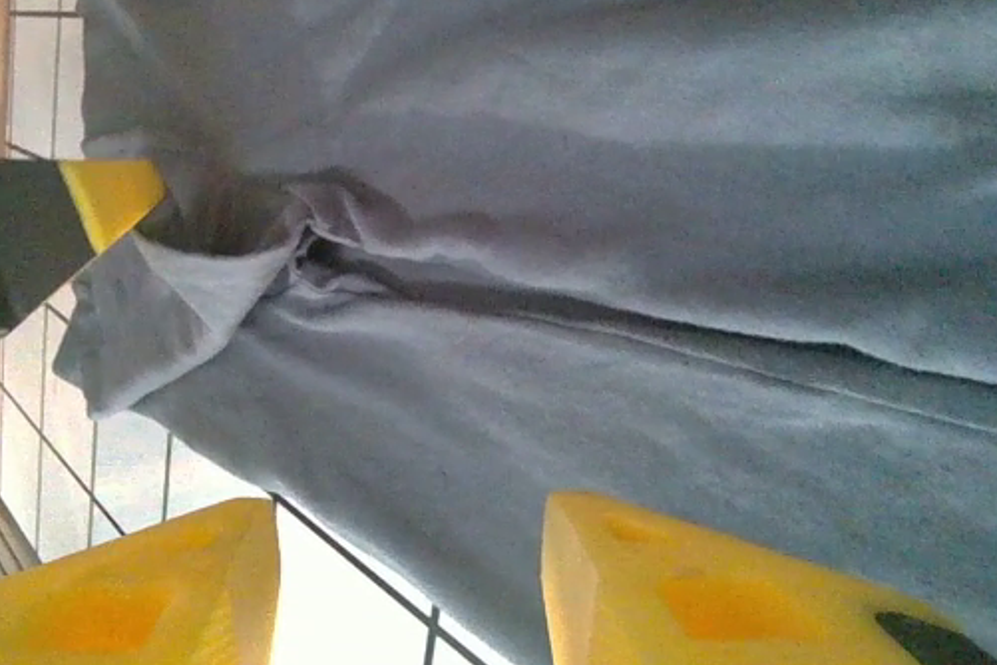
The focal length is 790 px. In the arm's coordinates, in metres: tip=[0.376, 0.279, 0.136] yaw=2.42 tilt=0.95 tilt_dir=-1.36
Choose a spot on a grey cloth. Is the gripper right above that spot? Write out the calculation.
Grey cloth: pixel (590, 152)
Where the gripper would land: (815, 410)
Gap right in the picture ≈ -0.055 m
Gap up in the picture ≈ 0.064 m
Picture right, in the arm's axes = (cos(yaw), sin(yaw)) = (cos(2.42), sin(2.42)) = (-0.751, 0.661)
Picture up, in the arm's axes = (-sin(yaw), cos(yaw)) = (-0.661, -0.751)
Move = gap right × picture right + gap up × picture up = -0.055 × (-0.751, 0.661) + 0.064 × (-0.661, -0.751) = (-0.001, -0.084) m
Goal = tip + move = (0.376, 0.279) + (-0.001, -0.084) = (0.375, 0.195) m
Distance to move = √((-0.001)² + (-0.084)²) = 0.084 m
Lined up (within 0.02 m)? 0.084 ≥ 0.02, so no
